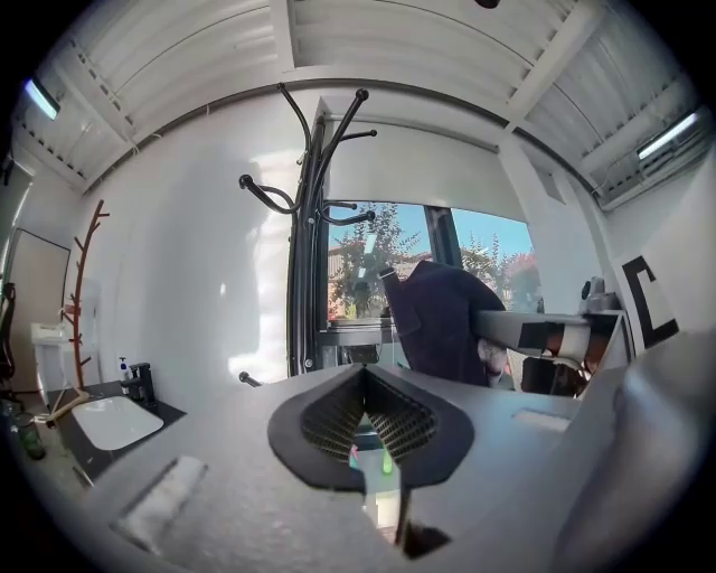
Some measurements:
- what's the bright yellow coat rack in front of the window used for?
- the coat rack there is black, not yellow, and it's for hanging coats.
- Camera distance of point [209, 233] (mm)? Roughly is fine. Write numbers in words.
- Five hundred thirty-one millimetres
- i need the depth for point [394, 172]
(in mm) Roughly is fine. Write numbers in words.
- Eight hundred seventy-six millimetres
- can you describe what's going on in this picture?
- it's a fisheye view of a white room with a ribbed ceiling, with the dark jaws of a gripper in the foreground. a tall black coat rack stands near a window with trees and blue sky outside, and something dark is draped next to it. on the left there's a white sink set in a dark counter and a reddish-brown wooden stand with pegs.
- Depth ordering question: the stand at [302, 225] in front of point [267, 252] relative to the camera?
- Yes
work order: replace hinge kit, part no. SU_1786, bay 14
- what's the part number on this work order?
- SU_1786
